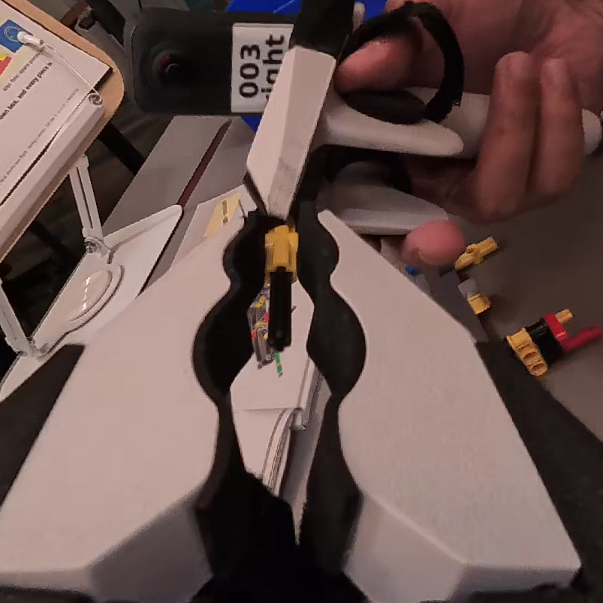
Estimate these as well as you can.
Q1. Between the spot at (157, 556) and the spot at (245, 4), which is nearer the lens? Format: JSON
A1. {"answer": "spot at (157, 556)"}

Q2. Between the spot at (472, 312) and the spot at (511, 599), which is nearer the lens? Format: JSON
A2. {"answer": "spot at (511, 599)"}

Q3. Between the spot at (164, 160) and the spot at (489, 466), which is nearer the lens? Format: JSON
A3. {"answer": "spot at (489, 466)"}

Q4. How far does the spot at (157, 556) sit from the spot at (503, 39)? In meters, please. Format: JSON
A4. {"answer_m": 0.237}

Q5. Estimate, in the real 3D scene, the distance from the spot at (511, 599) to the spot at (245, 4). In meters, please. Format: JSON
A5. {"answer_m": 0.683}

